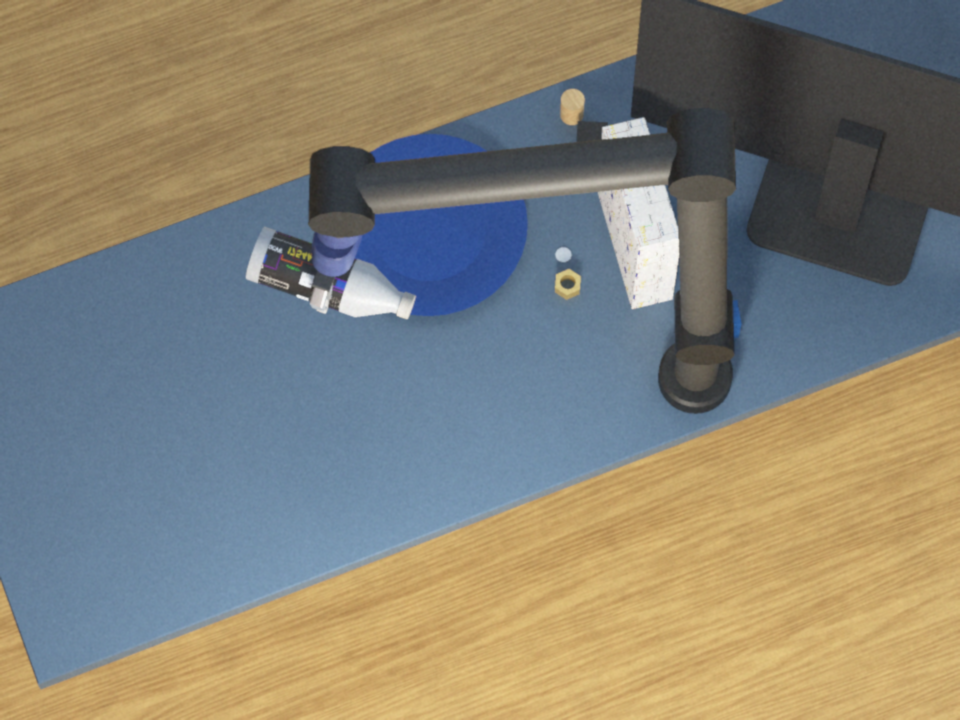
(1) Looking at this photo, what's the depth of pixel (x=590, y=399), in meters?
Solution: 3.96m
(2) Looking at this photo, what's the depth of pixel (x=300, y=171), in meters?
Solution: 4.99m
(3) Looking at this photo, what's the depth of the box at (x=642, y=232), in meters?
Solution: 3.82m
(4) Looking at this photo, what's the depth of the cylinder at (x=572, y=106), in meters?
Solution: 4.06m
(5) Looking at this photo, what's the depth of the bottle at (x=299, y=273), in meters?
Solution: 3.61m
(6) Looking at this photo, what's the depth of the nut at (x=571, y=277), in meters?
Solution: 4.01m
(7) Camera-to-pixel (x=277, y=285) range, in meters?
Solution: 3.63m
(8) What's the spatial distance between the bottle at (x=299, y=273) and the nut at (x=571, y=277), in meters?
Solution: 0.52m
